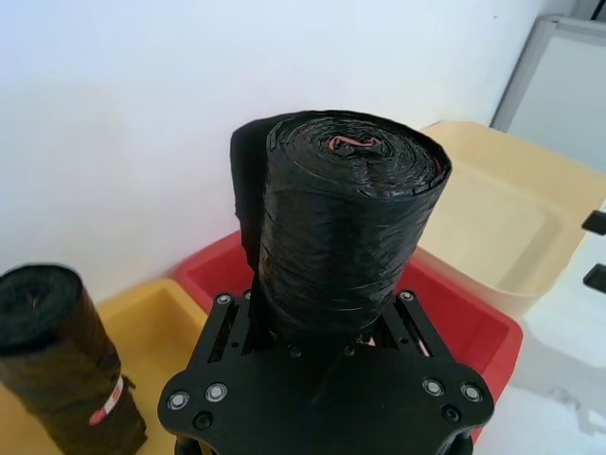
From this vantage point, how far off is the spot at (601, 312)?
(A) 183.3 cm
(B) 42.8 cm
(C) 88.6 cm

(B) 42.8 cm

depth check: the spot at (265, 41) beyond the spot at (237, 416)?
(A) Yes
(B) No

(A) Yes

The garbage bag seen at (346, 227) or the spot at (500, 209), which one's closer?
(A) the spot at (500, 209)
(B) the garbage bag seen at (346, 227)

(B) the garbage bag seen at (346, 227)

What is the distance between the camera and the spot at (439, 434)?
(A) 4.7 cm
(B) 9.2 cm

(B) 9.2 cm

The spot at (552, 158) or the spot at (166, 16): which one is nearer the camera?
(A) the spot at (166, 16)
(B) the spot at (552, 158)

(A) the spot at (166, 16)

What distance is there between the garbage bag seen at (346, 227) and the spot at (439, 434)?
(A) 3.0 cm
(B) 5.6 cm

(B) 5.6 cm

